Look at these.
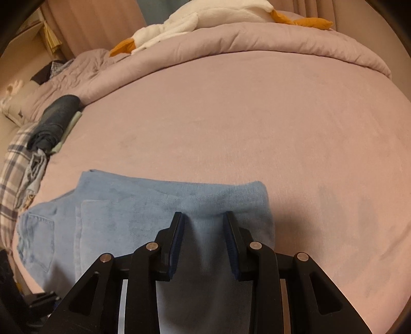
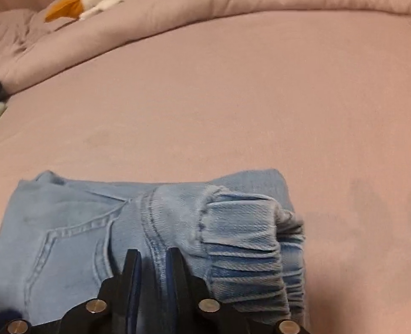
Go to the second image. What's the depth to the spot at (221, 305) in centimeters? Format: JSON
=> {"estimate_cm": 7.5}
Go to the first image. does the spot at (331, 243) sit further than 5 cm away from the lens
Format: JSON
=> {"estimate": true}
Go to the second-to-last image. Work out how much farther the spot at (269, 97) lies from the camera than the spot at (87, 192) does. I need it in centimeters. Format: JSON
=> {"estimate_cm": 2.7}
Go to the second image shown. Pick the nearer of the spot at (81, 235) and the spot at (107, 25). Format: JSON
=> {"estimate": "spot at (81, 235)"}
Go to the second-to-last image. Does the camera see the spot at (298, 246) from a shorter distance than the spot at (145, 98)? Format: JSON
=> {"estimate": true}
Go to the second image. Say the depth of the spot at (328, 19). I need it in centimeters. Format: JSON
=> {"estimate_cm": 34.4}
